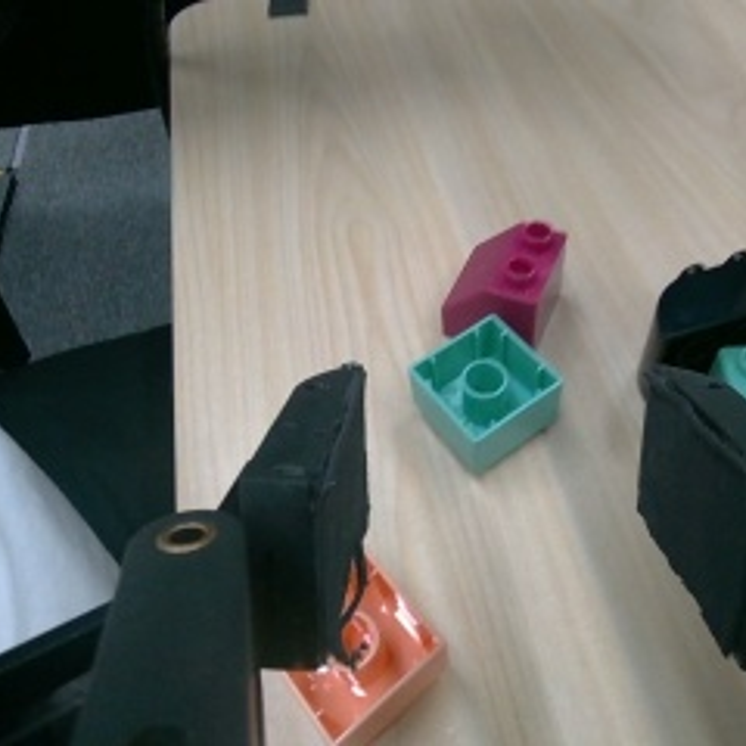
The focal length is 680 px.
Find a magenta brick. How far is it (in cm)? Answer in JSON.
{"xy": [508, 281], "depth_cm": 19.9}
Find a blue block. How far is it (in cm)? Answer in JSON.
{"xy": [486, 386], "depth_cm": 19.8}
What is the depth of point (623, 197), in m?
0.263
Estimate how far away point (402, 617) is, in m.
0.159
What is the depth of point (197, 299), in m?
0.243
